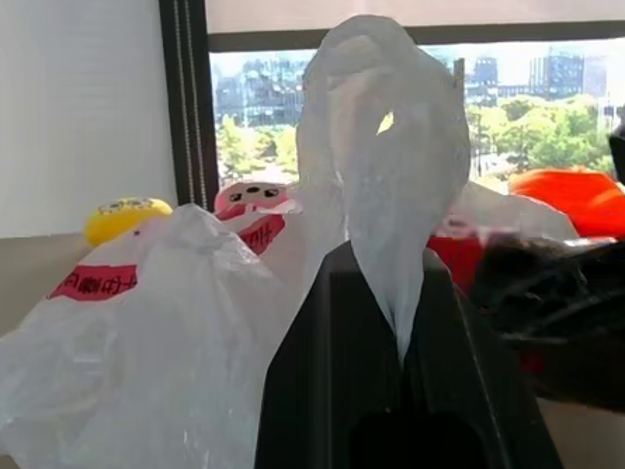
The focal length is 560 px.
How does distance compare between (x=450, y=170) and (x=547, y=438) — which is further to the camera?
(x=450, y=170)

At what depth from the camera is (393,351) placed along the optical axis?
0.066 meters

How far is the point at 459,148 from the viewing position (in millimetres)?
91

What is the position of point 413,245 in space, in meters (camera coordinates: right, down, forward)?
(0.014, 0.001, 0.076)

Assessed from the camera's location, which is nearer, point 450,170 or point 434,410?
point 434,410

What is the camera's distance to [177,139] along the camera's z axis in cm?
82.7

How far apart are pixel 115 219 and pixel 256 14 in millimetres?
442

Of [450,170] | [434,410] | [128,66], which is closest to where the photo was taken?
[434,410]

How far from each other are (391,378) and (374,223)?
24mm

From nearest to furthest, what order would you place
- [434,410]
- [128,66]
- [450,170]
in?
[434,410], [450,170], [128,66]

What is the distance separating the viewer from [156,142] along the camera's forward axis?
823 mm

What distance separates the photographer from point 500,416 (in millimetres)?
60

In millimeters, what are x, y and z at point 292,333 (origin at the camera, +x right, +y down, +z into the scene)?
(-2, 13, 71)

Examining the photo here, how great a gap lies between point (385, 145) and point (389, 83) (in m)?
0.027

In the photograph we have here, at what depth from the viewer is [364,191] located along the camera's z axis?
0.084 m

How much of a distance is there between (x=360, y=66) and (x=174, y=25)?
0.746 meters

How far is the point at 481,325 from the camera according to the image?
0.070m

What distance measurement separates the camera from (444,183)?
0.085m

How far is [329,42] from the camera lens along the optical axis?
5.16 inches

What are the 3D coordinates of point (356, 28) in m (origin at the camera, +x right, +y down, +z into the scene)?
(0.010, -0.047, 0.125)

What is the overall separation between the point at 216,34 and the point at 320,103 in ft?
2.485

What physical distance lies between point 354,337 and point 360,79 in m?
0.070
